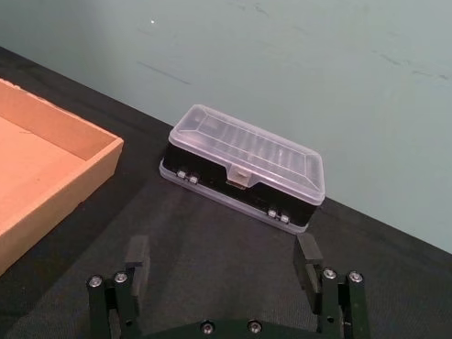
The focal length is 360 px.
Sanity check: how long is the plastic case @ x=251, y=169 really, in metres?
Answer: 0.149m.
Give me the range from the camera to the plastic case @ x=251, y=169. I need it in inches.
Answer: 12.9in.
